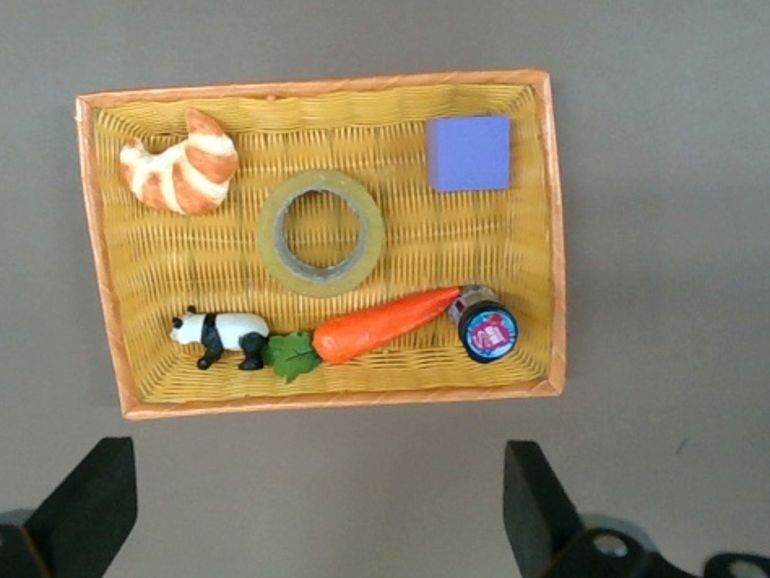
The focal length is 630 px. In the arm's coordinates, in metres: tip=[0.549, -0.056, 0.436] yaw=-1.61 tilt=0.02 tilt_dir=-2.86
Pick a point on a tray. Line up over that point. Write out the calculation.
Tray: pixel (101, 236)
Spot straight below the gripper: (345, 260)
Offset right in the picture ≈ -0.206 m
Offset up in the picture ≈ 0.030 m
Picture right, in the arm's axes = (cos(yaw), sin(yaw)) = (cos(-1.61), sin(-1.61)) = (-0.039, -0.999)
Picture up, in the arm's axes = (-sin(yaw), cos(yaw)) = (0.999, -0.039)
Move = offset right × picture right + offset up × picture up = -0.206 × (-0.039, -0.999) + 0.030 × (0.999, -0.039) = (0.038, 0.205) m
Target = tip + move = (0.549, -0.056) + (0.038, 0.205) = (0.587, 0.149) m
Length of the move = √(0.038² + 0.205²) = 0.208 m
Lined up already (within 0.02 m)? 0.208 ≥ 0.02, so no
